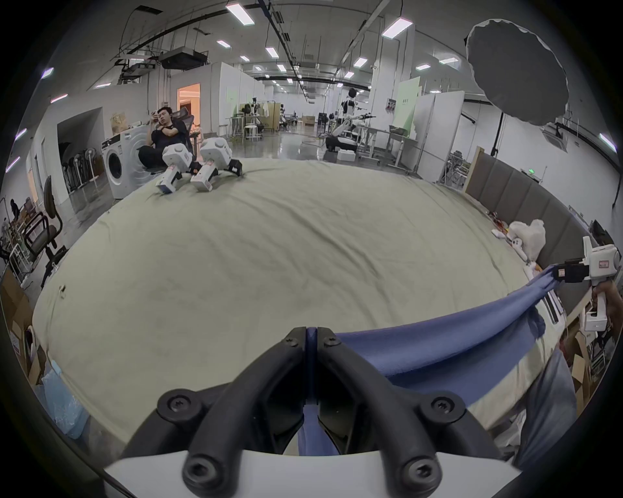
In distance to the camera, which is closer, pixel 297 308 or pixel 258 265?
pixel 297 308

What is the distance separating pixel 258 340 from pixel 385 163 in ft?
13.860

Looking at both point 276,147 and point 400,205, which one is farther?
point 276,147

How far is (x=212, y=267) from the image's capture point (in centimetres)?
29.1

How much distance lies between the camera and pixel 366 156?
3541mm

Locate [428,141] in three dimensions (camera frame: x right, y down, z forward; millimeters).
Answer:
(2117, -1960, 2534)

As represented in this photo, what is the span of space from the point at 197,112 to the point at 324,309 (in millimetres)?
7426

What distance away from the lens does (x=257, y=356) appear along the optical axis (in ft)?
0.632

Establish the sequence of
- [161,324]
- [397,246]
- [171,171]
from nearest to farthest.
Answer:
1. [161,324]
2. [397,246]
3. [171,171]

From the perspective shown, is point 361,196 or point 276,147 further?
point 276,147

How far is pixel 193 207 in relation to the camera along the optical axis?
45.0 cm

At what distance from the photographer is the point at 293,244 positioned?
36.4 cm

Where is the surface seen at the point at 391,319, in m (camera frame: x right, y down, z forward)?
(0.120, 0.107, 0.251)

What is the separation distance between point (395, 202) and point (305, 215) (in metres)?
0.368

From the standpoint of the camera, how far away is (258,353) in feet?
0.639

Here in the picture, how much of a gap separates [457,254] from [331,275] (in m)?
0.383

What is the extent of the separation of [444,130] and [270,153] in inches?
126.99

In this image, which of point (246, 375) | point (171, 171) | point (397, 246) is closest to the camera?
point (246, 375)

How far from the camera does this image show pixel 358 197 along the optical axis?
59.3 centimetres

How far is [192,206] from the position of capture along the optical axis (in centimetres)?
45.8

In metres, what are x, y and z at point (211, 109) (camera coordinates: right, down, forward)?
(-3.347, -4.652, 4.321)

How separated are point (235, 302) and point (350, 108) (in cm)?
418.9

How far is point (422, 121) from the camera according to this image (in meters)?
2.623
